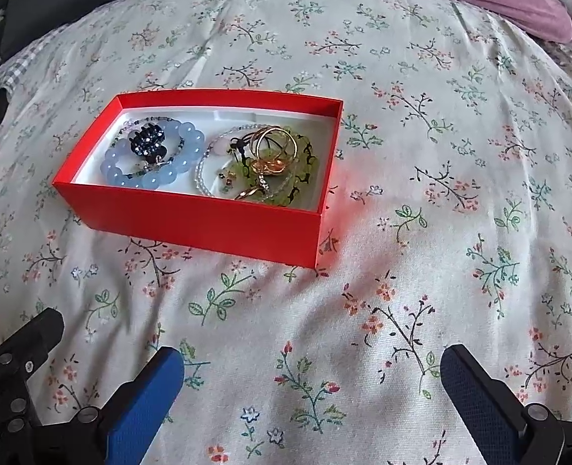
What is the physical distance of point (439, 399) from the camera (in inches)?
5.34

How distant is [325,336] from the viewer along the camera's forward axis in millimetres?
161

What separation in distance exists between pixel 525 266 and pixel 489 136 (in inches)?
5.14

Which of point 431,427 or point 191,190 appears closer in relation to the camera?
point 431,427

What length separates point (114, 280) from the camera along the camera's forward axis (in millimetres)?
185

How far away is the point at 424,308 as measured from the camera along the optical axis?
0.163 metres

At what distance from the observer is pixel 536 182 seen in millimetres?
204

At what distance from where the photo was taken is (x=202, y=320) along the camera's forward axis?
0.172 metres

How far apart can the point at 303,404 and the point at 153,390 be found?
9.2 cm

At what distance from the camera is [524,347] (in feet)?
0.473

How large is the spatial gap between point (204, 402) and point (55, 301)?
139mm

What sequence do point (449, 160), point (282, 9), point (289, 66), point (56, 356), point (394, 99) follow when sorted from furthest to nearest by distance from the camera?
point (282, 9) → point (289, 66) → point (394, 99) → point (449, 160) → point (56, 356)

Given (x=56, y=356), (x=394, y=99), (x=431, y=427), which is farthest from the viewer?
(x=394, y=99)

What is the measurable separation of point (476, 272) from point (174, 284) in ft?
0.635

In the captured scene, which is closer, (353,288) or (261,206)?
(261,206)

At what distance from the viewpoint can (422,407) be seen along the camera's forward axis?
134mm

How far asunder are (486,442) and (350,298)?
0.115 m

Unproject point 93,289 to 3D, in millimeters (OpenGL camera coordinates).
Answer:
(-137, -36, -184)

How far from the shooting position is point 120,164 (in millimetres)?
186

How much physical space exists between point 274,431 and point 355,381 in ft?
0.171

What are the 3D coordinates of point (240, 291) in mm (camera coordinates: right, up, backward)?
(-27, -35, -178)

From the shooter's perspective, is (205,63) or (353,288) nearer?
(353,288)

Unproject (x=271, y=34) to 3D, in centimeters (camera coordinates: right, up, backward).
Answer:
(-2.2, 23.1, -30.4)
